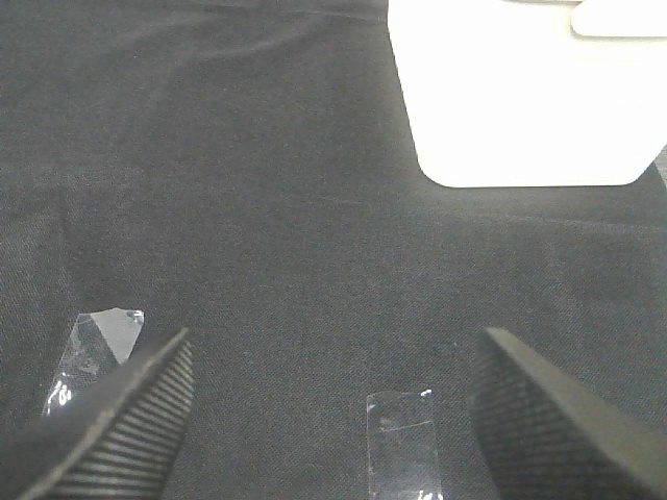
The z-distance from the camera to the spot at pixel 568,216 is 18in.
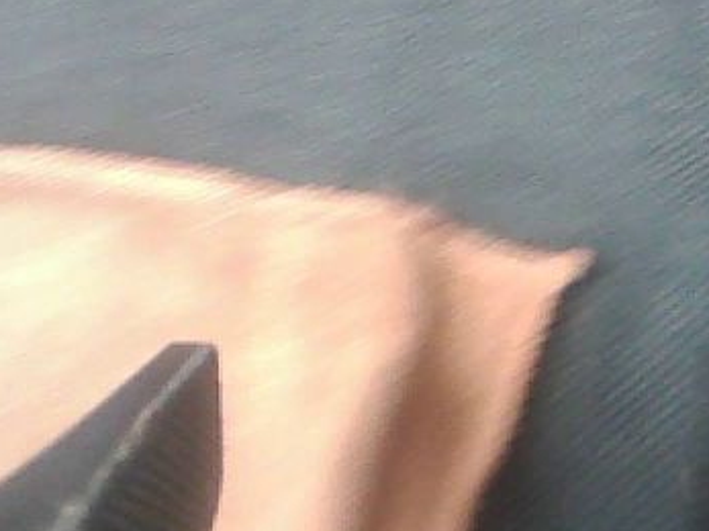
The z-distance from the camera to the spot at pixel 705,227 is 6in.
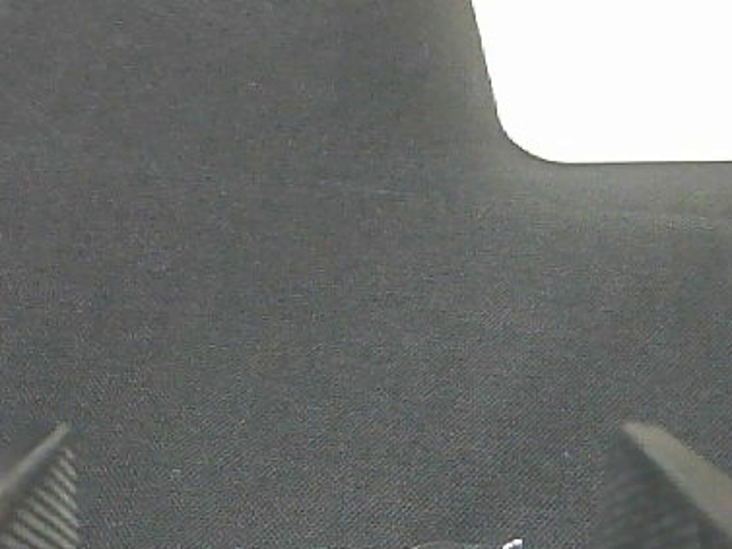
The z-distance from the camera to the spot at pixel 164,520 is 14in.
